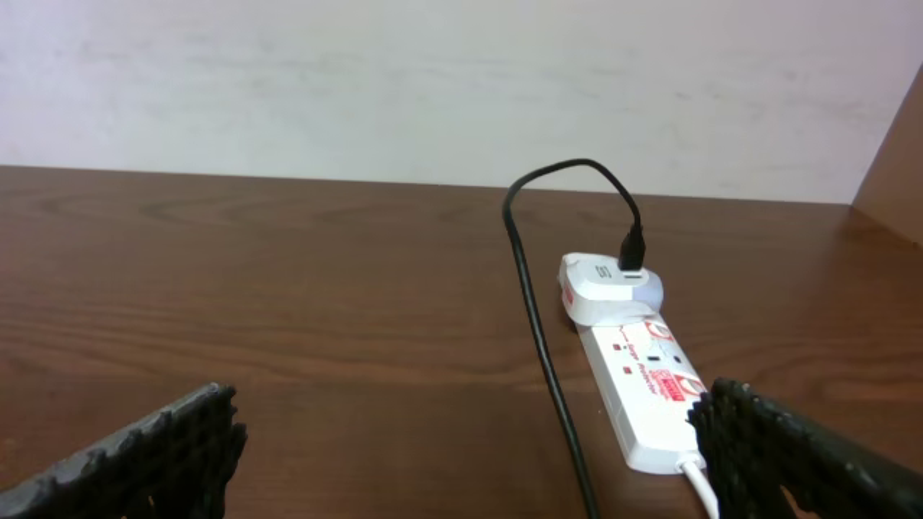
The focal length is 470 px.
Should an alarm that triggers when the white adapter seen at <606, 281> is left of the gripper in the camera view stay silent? yes
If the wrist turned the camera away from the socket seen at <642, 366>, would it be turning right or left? left
